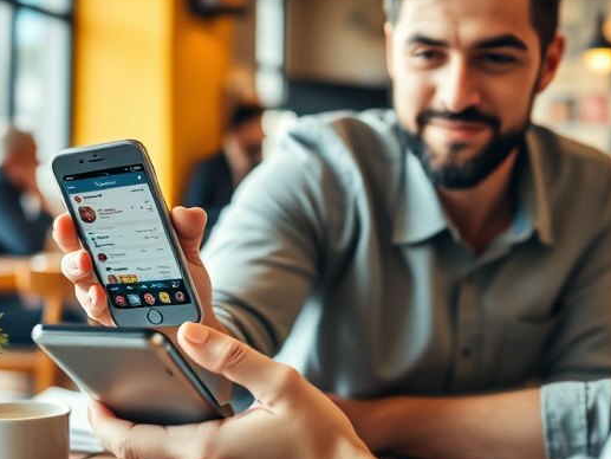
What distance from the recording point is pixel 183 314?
99 cm

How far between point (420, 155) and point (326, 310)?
320 mm

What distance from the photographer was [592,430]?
109cm

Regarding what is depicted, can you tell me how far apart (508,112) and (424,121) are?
0.15 metres

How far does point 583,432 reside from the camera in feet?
3.57

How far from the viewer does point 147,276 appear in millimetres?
982

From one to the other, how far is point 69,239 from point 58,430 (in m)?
0.21

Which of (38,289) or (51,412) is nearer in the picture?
(51,412)

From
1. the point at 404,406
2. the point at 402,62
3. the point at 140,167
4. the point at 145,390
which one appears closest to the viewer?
the point at 145,390

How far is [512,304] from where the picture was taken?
145cm

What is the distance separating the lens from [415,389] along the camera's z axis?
146cm

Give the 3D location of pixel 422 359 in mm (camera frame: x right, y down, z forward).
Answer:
(197, 217, 1427)

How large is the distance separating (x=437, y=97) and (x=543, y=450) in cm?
63

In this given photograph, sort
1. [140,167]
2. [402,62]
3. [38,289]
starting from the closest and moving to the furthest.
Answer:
[140,167] < [402,62] < [38,289]

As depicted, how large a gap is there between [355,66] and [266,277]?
8.17 meters

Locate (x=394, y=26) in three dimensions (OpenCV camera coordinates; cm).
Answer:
(16, -37, 154)

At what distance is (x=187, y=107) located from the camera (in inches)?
239

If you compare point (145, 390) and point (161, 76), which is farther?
point (161, 76)

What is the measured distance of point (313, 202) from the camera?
147 centimetres

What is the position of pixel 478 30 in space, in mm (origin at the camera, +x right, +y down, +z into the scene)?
(287, -331, 1395)

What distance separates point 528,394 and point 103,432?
1.88 feet

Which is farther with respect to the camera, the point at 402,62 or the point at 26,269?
the point at 26,269

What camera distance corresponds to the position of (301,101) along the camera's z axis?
209 inches
